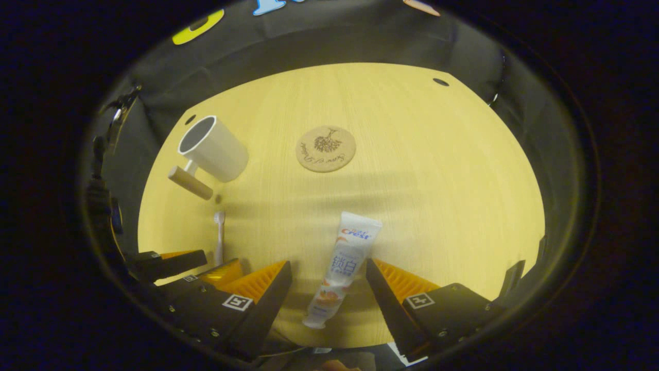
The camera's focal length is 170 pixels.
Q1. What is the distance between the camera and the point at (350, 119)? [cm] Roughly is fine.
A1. Along the camera's viewing axis, the point at (350, 119) is 27 cm out.

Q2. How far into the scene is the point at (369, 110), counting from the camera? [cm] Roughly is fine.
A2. The camera sees the point at (369, 110) at a depth of 28 cm.

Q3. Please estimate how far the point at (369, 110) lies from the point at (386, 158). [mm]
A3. The actual distance between the point at (369, 110) and the point at (386, 158) is close to 135 mm.

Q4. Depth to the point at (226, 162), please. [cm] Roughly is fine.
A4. Looking through the camera, the point at (226, 162) is about 20 cm away.

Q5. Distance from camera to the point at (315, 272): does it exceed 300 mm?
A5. No.

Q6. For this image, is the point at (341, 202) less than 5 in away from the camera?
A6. No.

